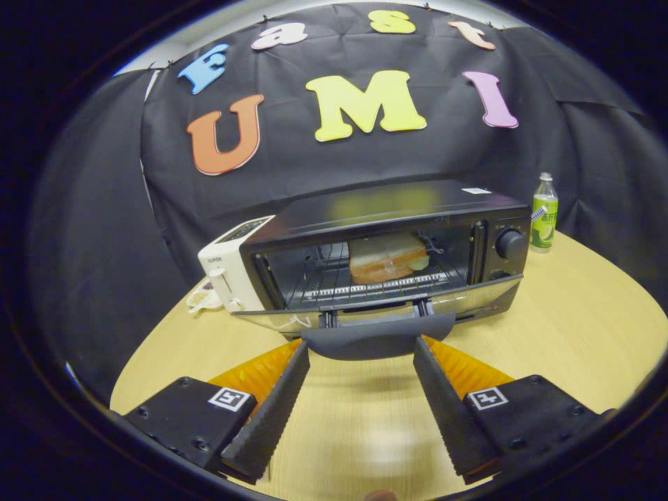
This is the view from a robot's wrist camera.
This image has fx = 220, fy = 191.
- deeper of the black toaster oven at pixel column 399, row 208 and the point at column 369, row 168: the point at column 369, row 168
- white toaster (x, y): column 229, row 267
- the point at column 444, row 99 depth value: 0.492 meters
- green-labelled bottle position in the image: column 547, row 217
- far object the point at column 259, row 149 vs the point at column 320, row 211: the point at column 259, row 149
